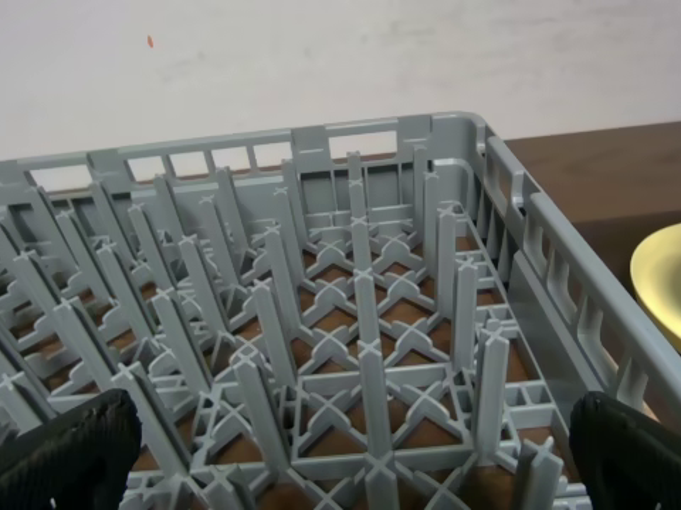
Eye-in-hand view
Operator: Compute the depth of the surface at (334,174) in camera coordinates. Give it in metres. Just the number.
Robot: 0.430
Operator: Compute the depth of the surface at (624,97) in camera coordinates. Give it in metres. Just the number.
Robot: 0.555
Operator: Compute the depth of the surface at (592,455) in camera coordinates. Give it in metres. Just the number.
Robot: 0.087
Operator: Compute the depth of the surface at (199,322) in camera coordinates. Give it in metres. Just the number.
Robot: 0.339
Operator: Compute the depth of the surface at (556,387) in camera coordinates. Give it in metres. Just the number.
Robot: 0.243
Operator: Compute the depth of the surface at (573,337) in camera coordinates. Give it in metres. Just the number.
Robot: 0.226
